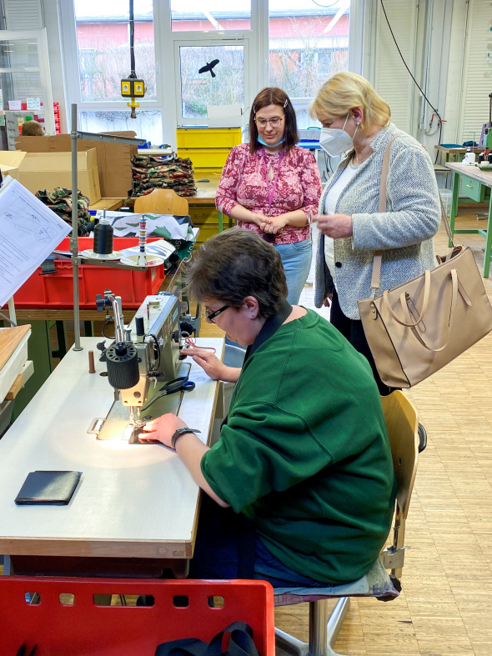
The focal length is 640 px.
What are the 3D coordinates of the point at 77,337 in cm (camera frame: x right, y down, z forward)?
(-53, 3, 199)

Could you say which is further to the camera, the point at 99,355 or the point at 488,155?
the point at 488,155

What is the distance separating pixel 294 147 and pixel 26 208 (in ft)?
4.93

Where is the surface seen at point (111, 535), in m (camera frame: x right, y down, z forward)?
(-0.25, 0.38, 1.17)

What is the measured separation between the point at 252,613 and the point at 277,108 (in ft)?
7.05

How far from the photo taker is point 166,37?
7638 millimetres

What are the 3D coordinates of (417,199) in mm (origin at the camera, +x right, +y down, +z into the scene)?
(519, -390, 1945)

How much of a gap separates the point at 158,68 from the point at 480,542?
704 centimetres

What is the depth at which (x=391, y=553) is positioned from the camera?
1514 mm

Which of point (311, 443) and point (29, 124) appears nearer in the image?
point (311, 443)

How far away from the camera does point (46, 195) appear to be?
301cm

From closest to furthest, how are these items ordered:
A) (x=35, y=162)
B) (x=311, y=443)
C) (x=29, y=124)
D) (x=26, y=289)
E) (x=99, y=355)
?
(x=311, y=443) < (x=99, y=355) < (x=26, y=289) < (x=35, y=162) < (x=29, y=124)

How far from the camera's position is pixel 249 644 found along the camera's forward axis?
1128 mm

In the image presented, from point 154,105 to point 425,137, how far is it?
3.41 metres

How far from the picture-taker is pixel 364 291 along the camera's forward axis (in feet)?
6.81

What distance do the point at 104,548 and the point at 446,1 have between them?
311 inches

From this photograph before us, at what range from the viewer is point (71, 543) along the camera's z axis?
3.83 ft

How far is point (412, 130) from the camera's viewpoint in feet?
26.2

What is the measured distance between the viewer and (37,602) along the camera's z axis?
1382 millimetres

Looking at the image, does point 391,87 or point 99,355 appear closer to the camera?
point 99,355

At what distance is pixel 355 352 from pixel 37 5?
25.8 feet

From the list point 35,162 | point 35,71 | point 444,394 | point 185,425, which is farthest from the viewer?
point 35,71

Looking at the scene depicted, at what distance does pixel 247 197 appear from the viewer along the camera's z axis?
2.91m
